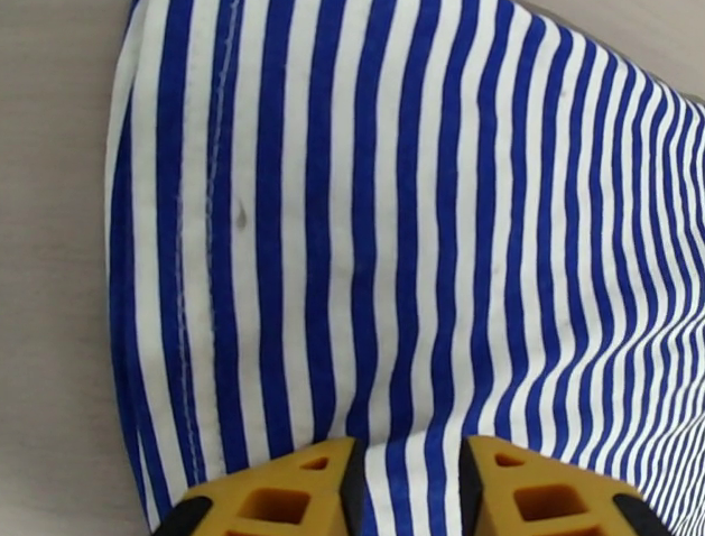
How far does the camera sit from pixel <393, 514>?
around 10.2 cm
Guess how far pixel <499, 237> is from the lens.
around 10.1 cm
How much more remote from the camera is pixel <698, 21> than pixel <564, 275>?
around 2.3 cm
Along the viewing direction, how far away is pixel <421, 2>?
around 8.4 cm
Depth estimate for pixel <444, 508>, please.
around 10.6 cm
